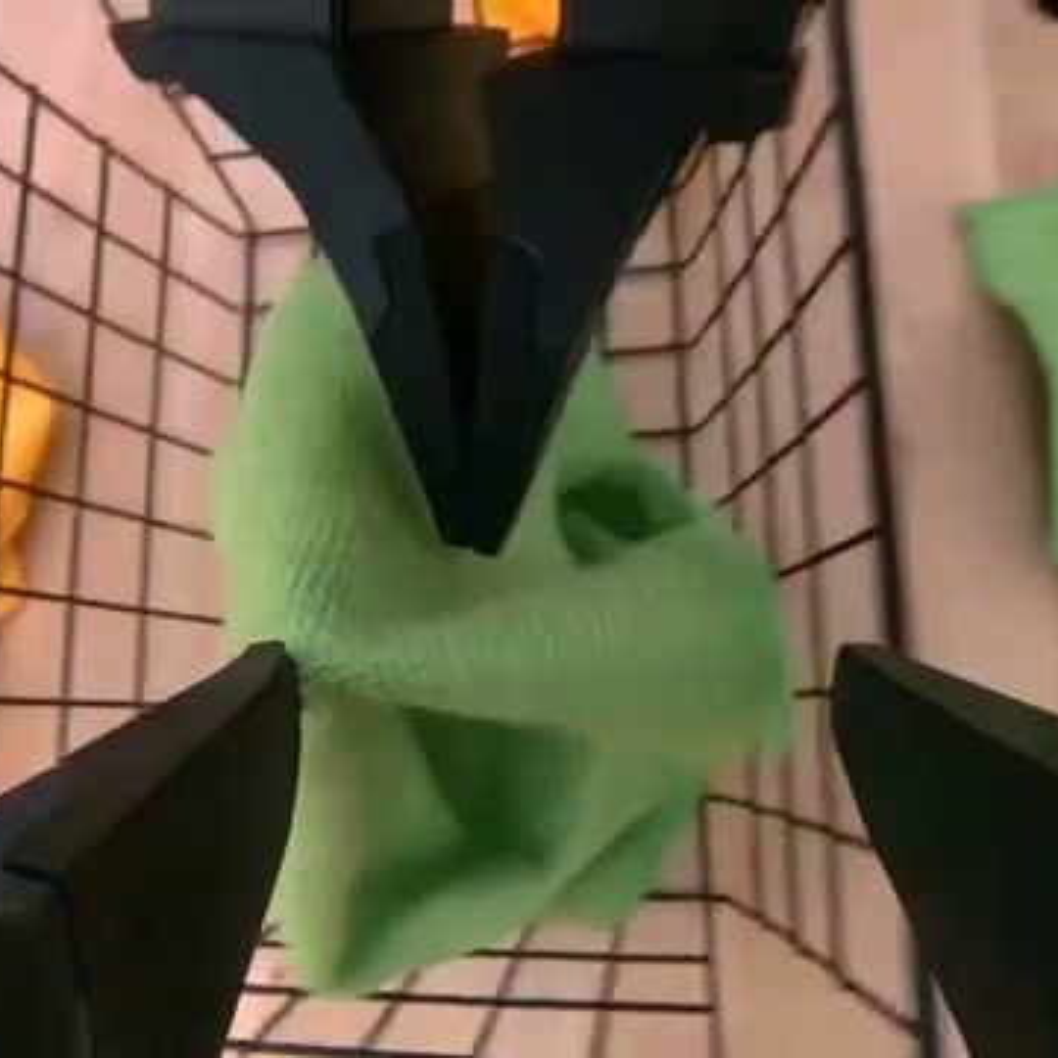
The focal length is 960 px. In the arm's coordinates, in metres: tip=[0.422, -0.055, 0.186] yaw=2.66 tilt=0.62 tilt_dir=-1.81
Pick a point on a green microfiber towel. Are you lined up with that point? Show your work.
Green microfiber towel: at (504, 677)
Spot straight below the gripper: (626, 753)
Offset right in the picture ≈ -0.009 m
Offset up in the picture ≈ 0.005 m
Picture right, in the arm's axes = (cos(yaw), sin(yaw)) = (cos(2.66), sin(2.66)) = (-0.886, 0.463)
Picture up, in the arm's axes = (-sin(yaw), cos(yaw)) = (-0.463, -0.886)
Move = offset right · picture right + offset up · picture up = -0.009 · (-0.886, 0.463) + 0.005 · (-0.463, -0.886) = (0.006, -0.009) m
Target = tip + move = (0.422, -0.055) + (0.006, -0.009) = (0.428, -0.064) m
Length of the move = √(0.006² + (-0.009)²) = 0.011 m
Lined up (within 0.02 m)? 0.011 < 0.02, so yes
